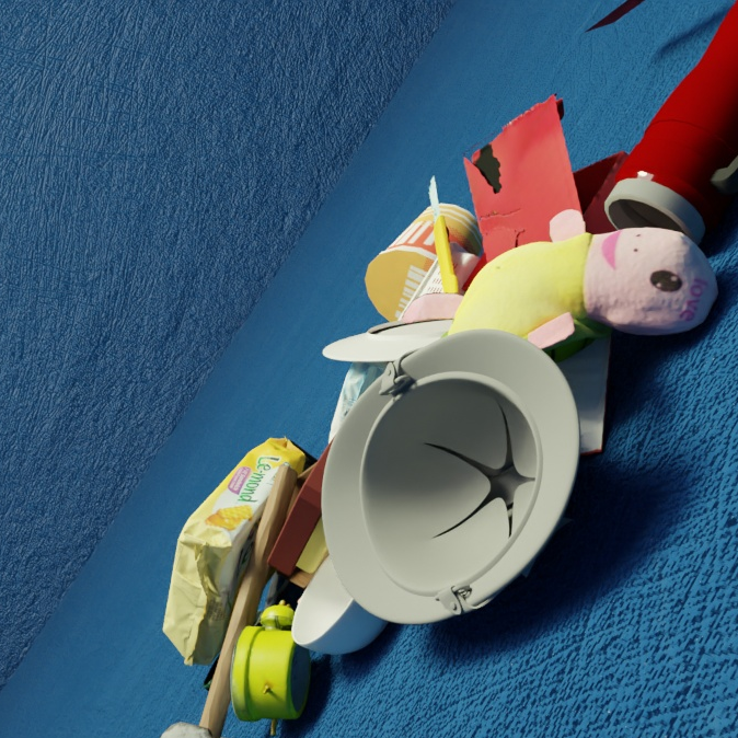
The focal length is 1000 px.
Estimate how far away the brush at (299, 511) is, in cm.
87.8
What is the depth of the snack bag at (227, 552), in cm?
107.2
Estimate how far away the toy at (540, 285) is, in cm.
74.3
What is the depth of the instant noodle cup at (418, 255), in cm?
120.4
